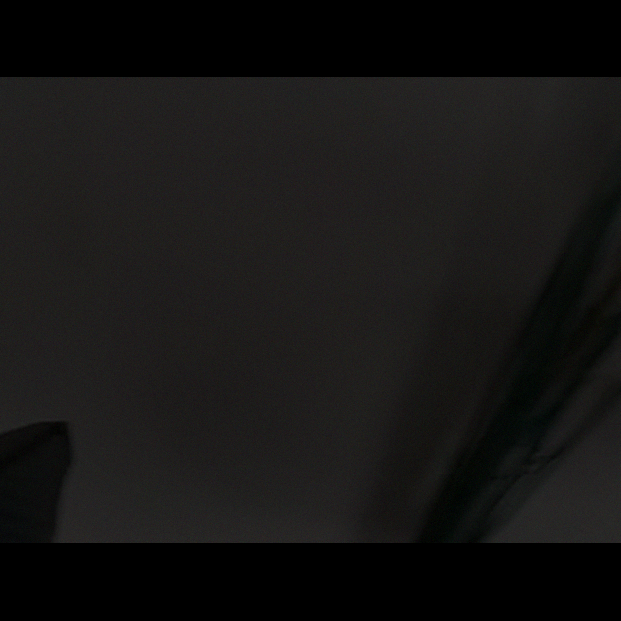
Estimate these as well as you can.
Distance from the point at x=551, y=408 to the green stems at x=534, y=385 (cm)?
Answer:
distance from the green stems at x=534, y=385 to the point at x=551, y=408 is roughly 0.3cm
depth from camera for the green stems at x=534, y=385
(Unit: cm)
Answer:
The distance from the camera to the green stems at x=534, y=385 is 10.3cm.
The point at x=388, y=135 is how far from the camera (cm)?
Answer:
Seen from the camera, the point at x=388, y=135 lies at a depth of 10.4cm.
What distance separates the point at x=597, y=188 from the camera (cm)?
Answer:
From the lens, the point at x=597, y=188 is about 10.2cm away.
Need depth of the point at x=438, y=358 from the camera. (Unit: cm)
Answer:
The camera depth at the point at x=438, y=358 is 10.8cm.
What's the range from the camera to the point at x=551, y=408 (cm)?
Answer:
The depth of the point at x=551, y=408 is 10.3cm.
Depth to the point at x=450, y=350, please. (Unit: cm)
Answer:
The range from the camera to the point at x=450, y=350 is 10.7cm.
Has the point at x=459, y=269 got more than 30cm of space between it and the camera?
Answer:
No.
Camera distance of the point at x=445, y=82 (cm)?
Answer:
The camera depth at the point at x=445, y=82 is 10.3cm.
